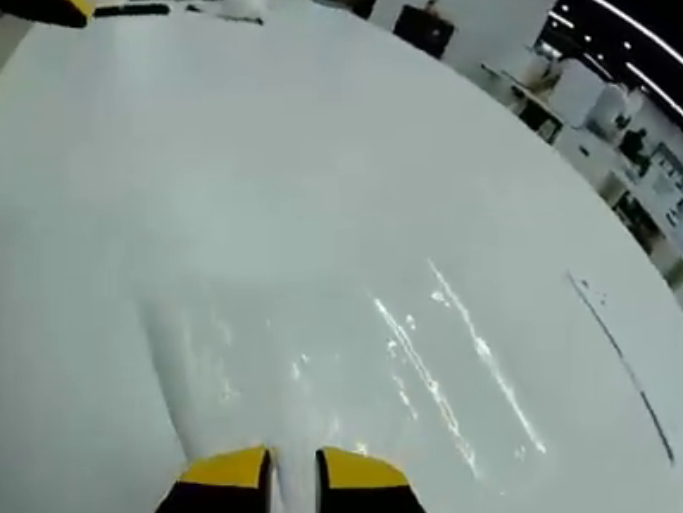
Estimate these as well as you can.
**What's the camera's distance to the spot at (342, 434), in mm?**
163 mm.

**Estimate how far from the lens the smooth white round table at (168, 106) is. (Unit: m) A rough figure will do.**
That's 0.31 m.

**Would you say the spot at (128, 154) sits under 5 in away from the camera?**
No

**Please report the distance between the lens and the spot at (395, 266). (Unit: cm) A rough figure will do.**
Around 26 cm.

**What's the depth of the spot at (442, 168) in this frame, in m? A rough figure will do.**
Depth: 0.42 m.

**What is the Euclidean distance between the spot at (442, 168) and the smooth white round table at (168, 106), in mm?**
Somewhere around 313 mm.

